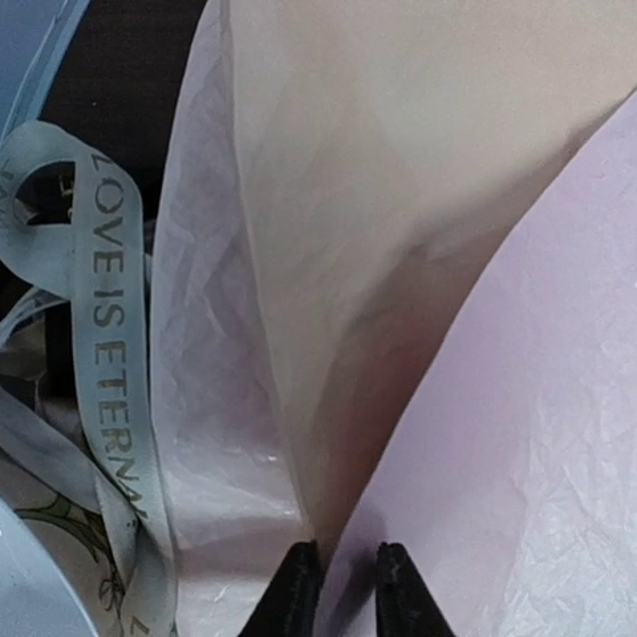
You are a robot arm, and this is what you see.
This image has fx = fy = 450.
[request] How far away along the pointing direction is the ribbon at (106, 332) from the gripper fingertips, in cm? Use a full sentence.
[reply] The gripper's remaining advance to be level with the ribbon at (106, 332) is 5.5 cm.
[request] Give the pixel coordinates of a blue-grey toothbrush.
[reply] There isn't a blue-grey toothbrush in this view.
